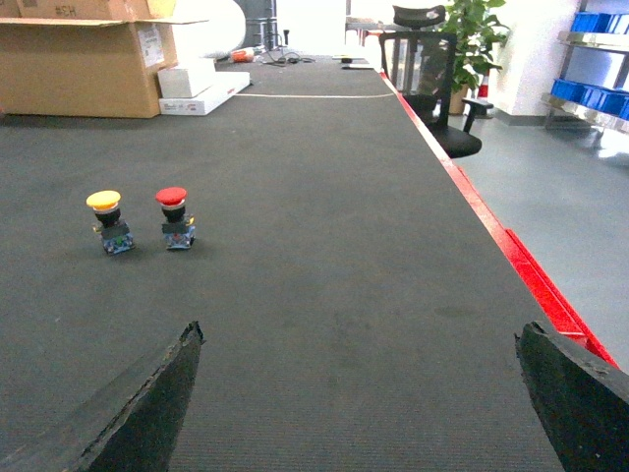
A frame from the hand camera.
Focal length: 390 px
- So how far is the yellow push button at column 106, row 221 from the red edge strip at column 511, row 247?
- 54.7 cm
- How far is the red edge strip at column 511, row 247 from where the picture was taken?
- 56.1 cm
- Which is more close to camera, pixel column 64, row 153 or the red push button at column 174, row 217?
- The red push button at column 174, row 217
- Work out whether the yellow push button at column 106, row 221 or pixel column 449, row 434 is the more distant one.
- The yellow push button at column 106, row 221
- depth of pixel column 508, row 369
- 36.7 cm
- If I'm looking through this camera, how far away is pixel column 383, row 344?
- 39.1 cm
